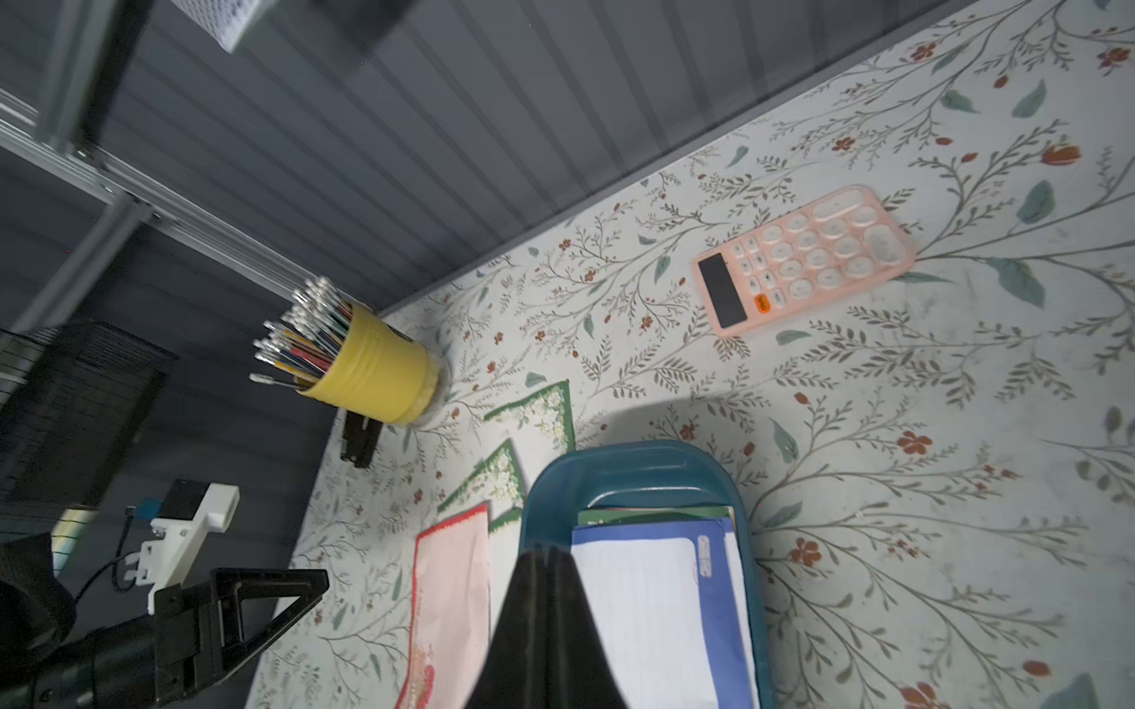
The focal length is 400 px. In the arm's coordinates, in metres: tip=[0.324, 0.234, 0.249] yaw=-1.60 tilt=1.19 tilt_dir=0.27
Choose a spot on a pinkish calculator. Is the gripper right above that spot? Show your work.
Pinkish calculator: pixel (821, 254)
Spot straight below the gripper: (552, 574)
Offset right in the image ≈ 0.105 m
Offset up in the image ≈ 0.224 m
Image right, in the arm's axes = (cos(yaw), sin(yaw)) = (cos(-1.60), sin(-1.60)) = (-0.029, -1.000)
Image up, in the arm's axes = (-sin(yaw), cos(yaw)) = (1.000, -0.029)
Move = offset right * image right + offset up * image up = 0.105 * (-0.029, -1.000) + 0.224 * (1.000, -0.029) = (0.221, -0.111) m
Goal = tip + move = (0.324, 0.234) + (0.221, -0.111) = (0.545, 0.123) m
Distance to move = sqrt(0.221^2 + (-0.111)^2) = 0.247 m
Lined up (within 0.02 m)? 0.247 >= 0.02, so no
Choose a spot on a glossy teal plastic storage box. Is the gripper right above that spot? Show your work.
Glossy teal plastic storage box: pixel (652, 474)
Spot straight below the gripper: (552, 574)
Offset right in the image ≈ -0.053 m (measured in the arm's xy plane; from this camera angle, the point appears right of the landing spot)
Offset up in the image ≈ 0.090 m
Image right, in the arm's axes = (cos(yaw), sin(yaw)) = (cos(-1.60), sin(-1.60)) = (-0.029, -1.000)
Image up, in the arm's axes = (-sin(yaw), cos(yaw)) = (1.000, -0.029)
Move = offset right * image right + offset up * image up = -0.053 * (-0.029, -1.000) + 0.090 * (1.000, -0.029) = (0.092, 0.050) m
Goal = tip + move = (0.324, 0.234) + (0.092, 0.050) = (0.416, 0.284) m
Distance to move = sqrt(0.092^2 + 0.050^2) = 0.105 m
Lined up (within 0.02 m)? 0.105 >= 0.02, so no
